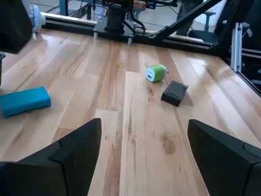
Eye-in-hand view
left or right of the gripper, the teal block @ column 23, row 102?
left
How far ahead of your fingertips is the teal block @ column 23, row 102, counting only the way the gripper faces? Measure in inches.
5.2
